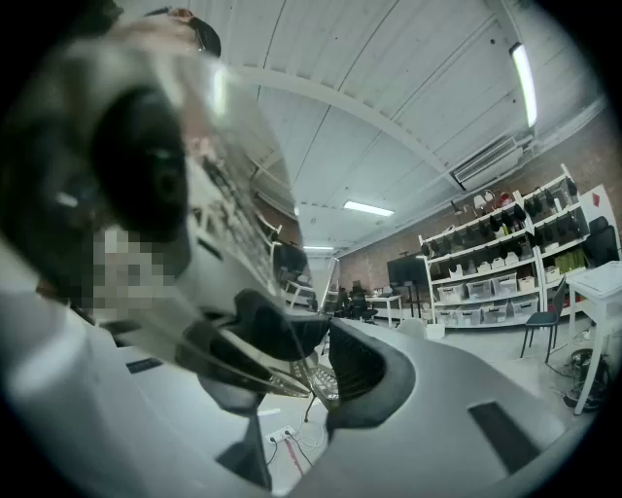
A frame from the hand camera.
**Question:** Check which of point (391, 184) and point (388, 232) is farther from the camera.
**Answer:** point (388, 232)

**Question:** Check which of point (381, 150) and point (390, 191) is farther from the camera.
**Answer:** point (390, 191)

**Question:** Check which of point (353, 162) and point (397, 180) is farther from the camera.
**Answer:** point (397, 180)

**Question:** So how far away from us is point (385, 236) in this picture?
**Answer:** 14.2 feet

